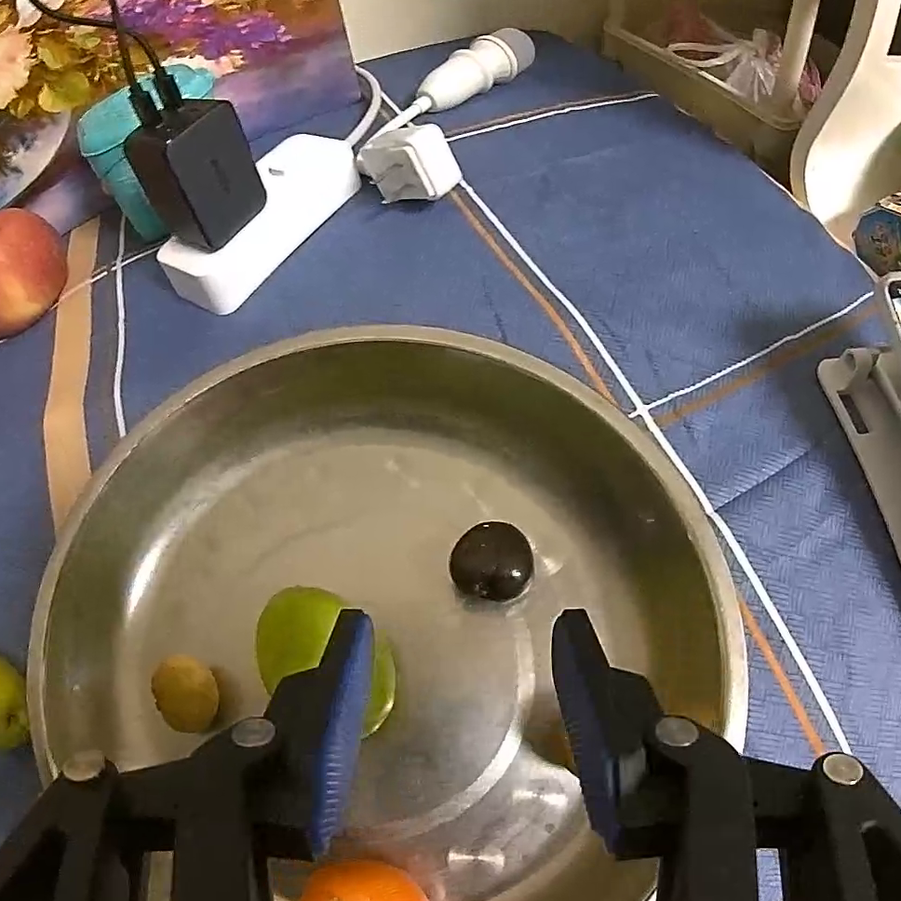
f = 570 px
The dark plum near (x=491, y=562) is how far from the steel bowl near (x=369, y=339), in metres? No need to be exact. approximately 0.09 metres
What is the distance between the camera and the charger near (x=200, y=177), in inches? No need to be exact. approximately 8 inches
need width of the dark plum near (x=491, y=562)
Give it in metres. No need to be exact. approximately 0.03 metres
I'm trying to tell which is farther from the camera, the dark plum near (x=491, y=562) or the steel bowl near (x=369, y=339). the steel bowl
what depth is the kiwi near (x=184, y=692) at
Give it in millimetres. approximately 162 millimetres
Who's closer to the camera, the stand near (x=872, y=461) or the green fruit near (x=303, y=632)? the green fruit
